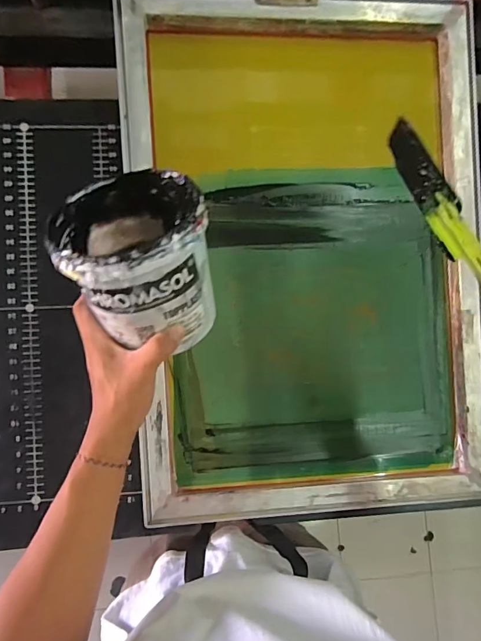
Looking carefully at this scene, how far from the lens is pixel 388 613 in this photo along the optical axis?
3.934ft

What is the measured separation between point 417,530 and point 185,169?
124.5 centimetres

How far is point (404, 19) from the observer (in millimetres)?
653

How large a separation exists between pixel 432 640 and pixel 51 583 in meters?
1.35

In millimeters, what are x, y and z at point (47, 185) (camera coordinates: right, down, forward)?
(-258, -172, 625)

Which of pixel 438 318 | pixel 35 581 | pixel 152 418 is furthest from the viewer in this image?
pixel 438 318

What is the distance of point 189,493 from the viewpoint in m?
0.52

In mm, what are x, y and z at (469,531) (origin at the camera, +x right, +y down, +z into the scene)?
(730, 678, 1290)

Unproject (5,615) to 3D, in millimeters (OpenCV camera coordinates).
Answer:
(-187, 235, 311)

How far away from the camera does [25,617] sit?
0.32 metres

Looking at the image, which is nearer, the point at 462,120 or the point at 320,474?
the point at 320,474

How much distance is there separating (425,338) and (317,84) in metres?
0.37

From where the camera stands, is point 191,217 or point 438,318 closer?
point 191,217

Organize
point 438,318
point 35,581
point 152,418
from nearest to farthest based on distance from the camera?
point 35,581 < point 152,418 < point 438,318

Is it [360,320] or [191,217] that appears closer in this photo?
[191,217]

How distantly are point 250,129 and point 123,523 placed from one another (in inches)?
21.98

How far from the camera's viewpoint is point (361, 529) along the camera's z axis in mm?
1287

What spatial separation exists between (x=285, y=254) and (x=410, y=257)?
0.17 metres

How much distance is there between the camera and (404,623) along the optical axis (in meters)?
1.19

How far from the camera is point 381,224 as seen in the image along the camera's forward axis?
2.025ft

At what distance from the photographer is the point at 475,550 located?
127.7 centimetres

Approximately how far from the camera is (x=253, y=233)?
62.7 centimetres

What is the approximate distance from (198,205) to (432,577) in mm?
1402
